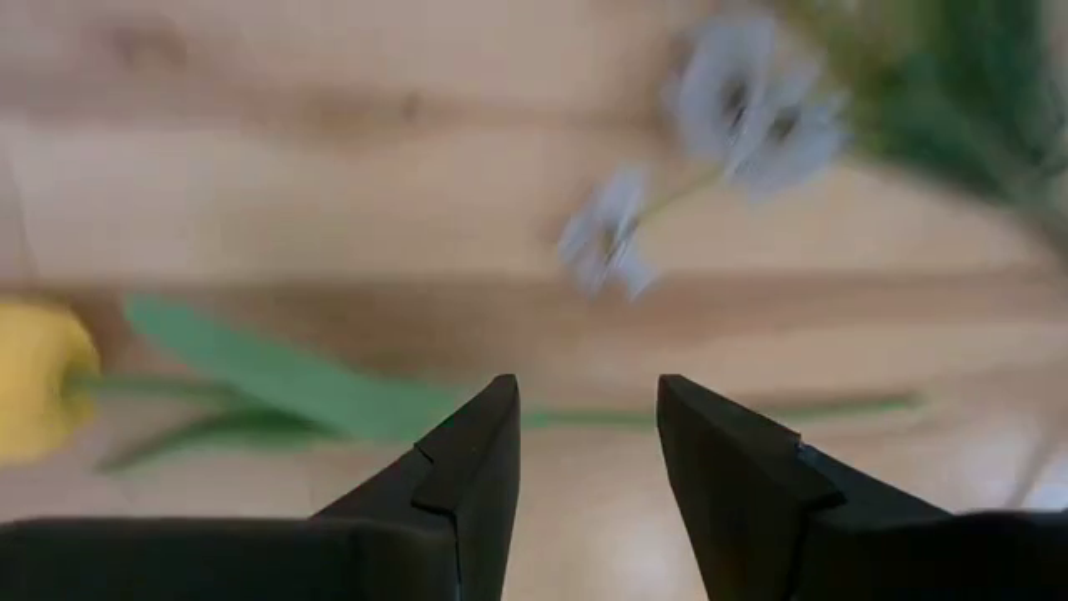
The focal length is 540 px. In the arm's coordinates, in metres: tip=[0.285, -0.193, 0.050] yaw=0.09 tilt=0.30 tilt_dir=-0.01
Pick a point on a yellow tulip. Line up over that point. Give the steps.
Yellow tulip: at (45, 341)
Going straight down, the gripper lands at: (511, 297)
Gap right in the picture ~ -0.116 m
Gap up in the picture ~ 0.003 m
Picture right, in the arm's axes = (cos(yaw), sin(yaw)) = (cos(0.09), sin(0.09)) = (0.996, 0.090)
Picture up, in the arm's axes = (-sin(yaw), cos(yaw)) = (-0.090, 0.996)
Move = gap right * picture right + gap up * picture up = -0.116 * (0.996, 0.090) + 0.003 * (-0.090, 0.996) = (-0.116, -0.007) m
New position = tip + move = (0.285, -0.193) + (-0.116, -0.007) = (0.169, -0.200) m
Distance to move = sqrt((-0.116)**2 + (-0.007)**2) = 0.116 m
Lined up to begin with (within 0.02 m)? 0.116 >= 0.02, so no
